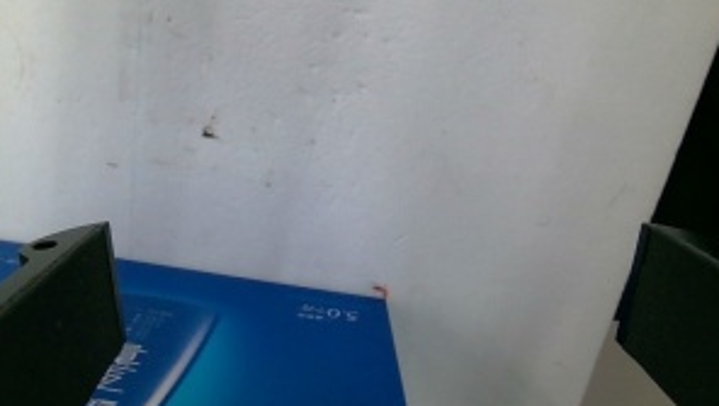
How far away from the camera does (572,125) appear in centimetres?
29.5

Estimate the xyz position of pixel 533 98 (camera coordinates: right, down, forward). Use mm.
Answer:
(91, -55, 290)

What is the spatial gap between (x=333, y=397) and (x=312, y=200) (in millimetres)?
117

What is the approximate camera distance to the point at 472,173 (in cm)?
29.8

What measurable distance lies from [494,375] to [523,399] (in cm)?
2.8

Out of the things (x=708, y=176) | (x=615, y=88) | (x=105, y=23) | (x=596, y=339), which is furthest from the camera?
(x=708, y=176)

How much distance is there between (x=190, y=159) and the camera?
28.5 cm

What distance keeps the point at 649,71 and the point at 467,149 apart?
0.332 feet

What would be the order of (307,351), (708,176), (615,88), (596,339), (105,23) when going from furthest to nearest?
(708,176) > (596,339) > (615,88) > (105,23) > (307,351)

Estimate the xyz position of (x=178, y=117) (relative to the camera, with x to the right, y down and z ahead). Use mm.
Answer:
(-98, -46, 279)

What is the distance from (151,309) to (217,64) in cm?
13.0

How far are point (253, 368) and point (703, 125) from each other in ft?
1.078

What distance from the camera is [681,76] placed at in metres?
0.293

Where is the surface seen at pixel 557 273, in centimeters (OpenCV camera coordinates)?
(11.6, 4.2, 31.8)

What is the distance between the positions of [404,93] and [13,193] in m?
0.225

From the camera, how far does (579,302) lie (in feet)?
1.064

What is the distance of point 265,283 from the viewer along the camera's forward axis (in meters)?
0.303

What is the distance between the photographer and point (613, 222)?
0.312 metres

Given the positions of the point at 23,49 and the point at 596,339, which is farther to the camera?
the point at 596,339

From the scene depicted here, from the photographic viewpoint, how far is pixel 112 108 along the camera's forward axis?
27.5 centimetres

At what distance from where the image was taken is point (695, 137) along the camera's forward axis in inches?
14.36

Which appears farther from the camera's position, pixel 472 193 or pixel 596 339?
pixel 596 339
